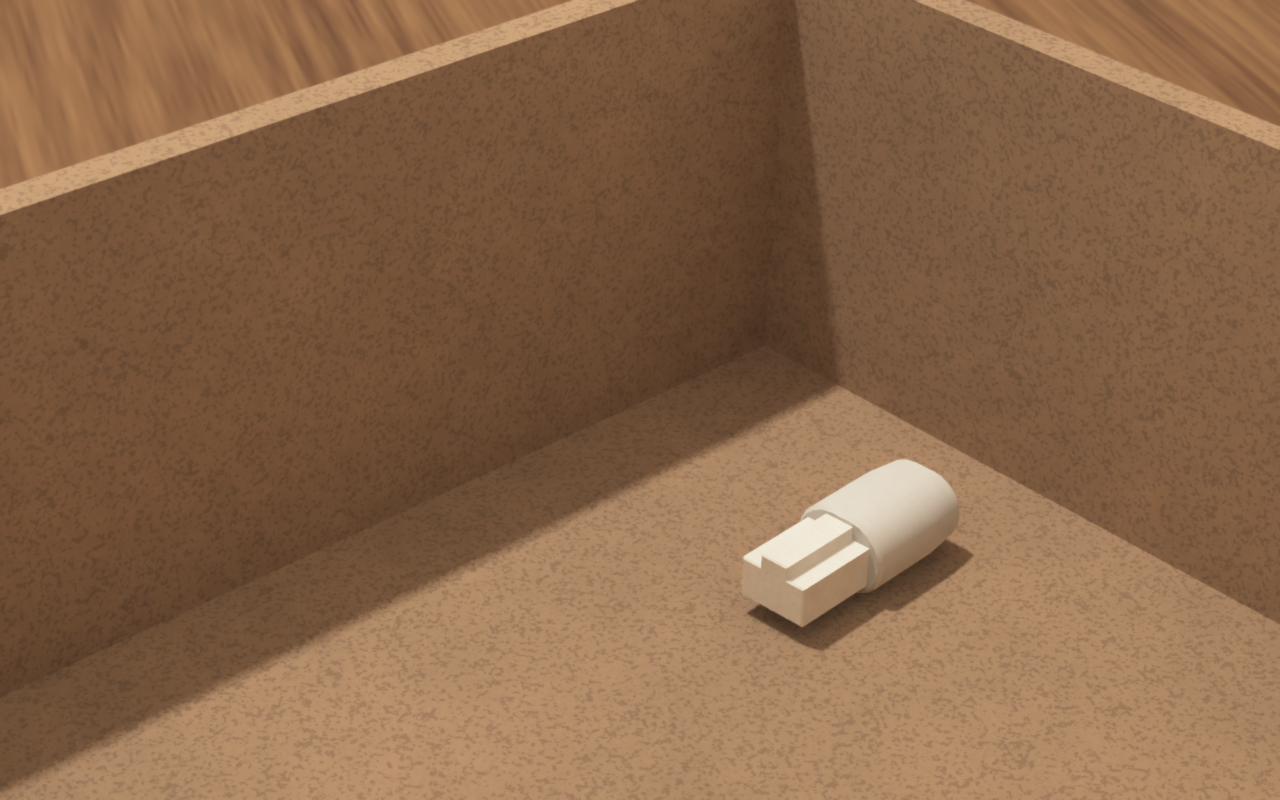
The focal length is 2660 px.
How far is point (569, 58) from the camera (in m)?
0.394
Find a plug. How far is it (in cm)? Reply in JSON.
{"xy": [852, 541], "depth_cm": 38.8}
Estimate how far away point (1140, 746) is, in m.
0.365
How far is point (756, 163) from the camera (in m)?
0.434
